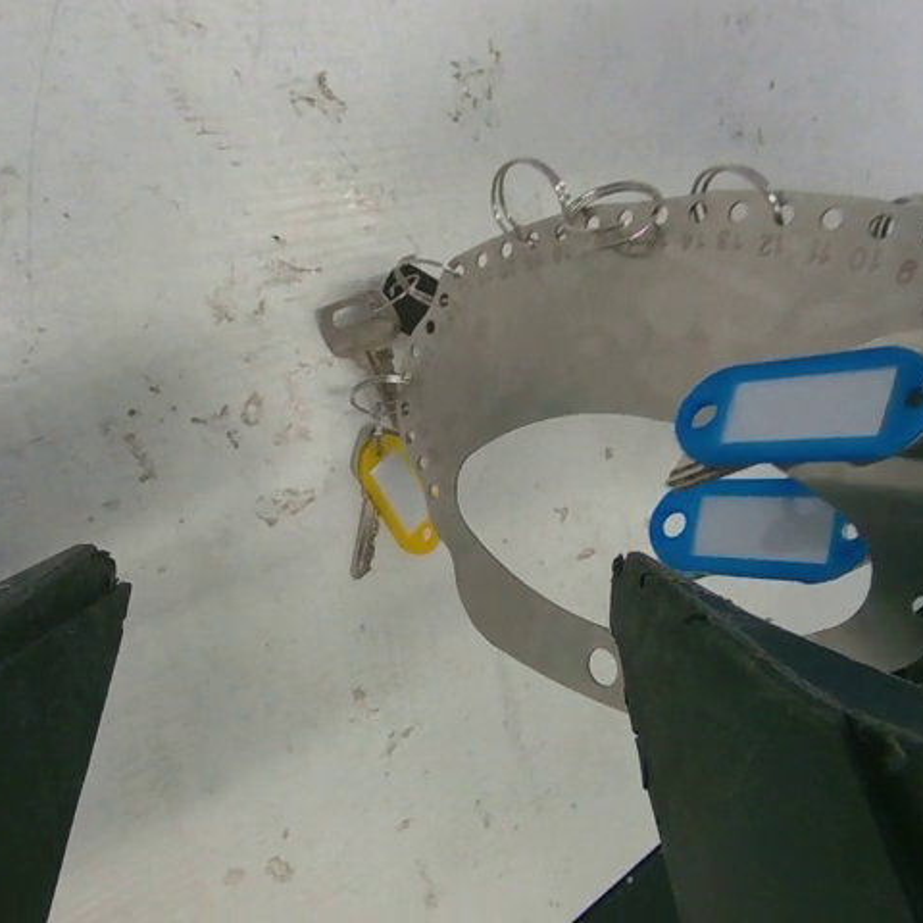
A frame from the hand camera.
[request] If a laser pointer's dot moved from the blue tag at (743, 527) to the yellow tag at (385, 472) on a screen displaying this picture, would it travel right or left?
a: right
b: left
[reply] b
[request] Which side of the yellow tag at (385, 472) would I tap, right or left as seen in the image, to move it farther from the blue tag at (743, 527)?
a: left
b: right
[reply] b
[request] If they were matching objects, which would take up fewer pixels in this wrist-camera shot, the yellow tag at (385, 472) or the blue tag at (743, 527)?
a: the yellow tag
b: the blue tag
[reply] a
